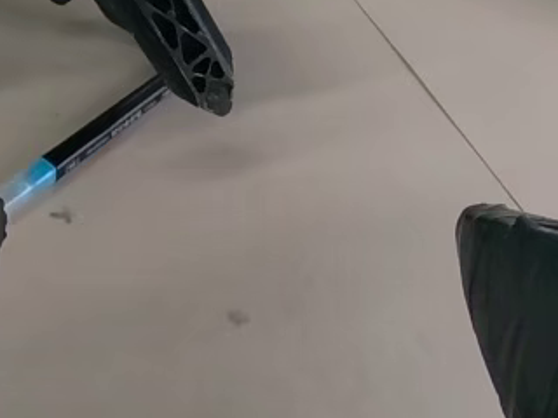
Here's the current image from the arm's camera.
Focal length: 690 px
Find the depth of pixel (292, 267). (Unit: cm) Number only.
26.9

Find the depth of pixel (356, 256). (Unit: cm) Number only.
28.3

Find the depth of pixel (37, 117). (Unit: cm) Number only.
27.1

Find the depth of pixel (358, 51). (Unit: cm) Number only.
36.7

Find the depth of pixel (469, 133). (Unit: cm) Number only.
35.5

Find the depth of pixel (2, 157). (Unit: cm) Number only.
25.4

